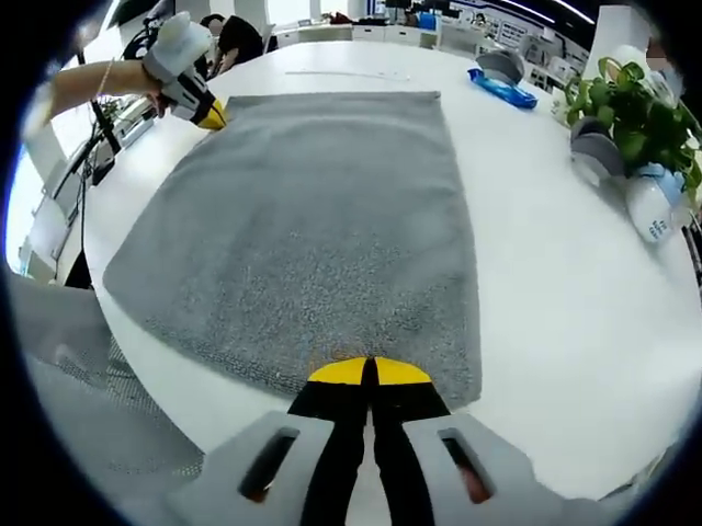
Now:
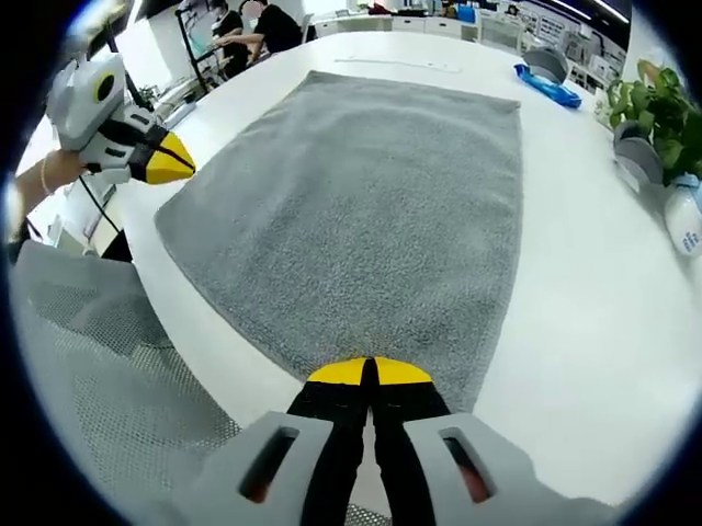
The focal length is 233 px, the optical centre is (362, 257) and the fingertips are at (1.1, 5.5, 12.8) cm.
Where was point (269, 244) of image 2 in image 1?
[232, 278]
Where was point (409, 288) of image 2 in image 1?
[383, 283]
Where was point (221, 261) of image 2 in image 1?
[185, 307]
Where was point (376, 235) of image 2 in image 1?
[337, 242]
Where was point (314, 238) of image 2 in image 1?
[276, 260]
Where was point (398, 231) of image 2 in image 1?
[357, 233]
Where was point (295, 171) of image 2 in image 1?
[240, 198]
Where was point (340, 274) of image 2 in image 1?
[312, 288]
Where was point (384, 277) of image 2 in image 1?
[356, 280]
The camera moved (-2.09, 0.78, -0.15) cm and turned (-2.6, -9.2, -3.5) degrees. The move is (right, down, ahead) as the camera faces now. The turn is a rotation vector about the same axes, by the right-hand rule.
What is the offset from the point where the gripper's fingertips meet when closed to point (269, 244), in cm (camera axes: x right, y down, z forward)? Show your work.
In image 1: (232, 278)
Lens distortion: too large to triangulate
Depth ≈ 16.5 cm
Right of the camera ≈ -7.0 cm
Down from the camera ≈ -0.9 cm
From the fingertips = (right, down, depth) - fingertips = (-7.0, -0.9, 16.5) - (1.1, 5.5, 12.8) = (-8.1, -6.4, 3.7) cm
Is that point where the fingertips would close? no
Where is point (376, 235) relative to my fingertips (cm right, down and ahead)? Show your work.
In image 1: (337, 242)
Lens distortion: small
With the camera's turn undone = (337, 242) rotated by (2.6, 9.2, 3.5) degrees = (376, 231)
Shift in y = 231 - 235 = -4 px, too small to triangulate
Depth ≈ 15.8 cm
Right of the camera = (x - centre x) · depth / focal length = (376 - 362) · 15.8 / 233 = 0.9 cm
Down from the camera = (y - centre y) · depth / focal length = (235 - 257) · 15.8 / 233 = -1.5 cm
From the fingertips = (right, down, depth) - fingertips = (0.9, -1.5, 15.8) - (1.1, 5.5, 12.8) = (-0.2, -7.0, 3.0) cm
Is that point where the fingertips would close? no
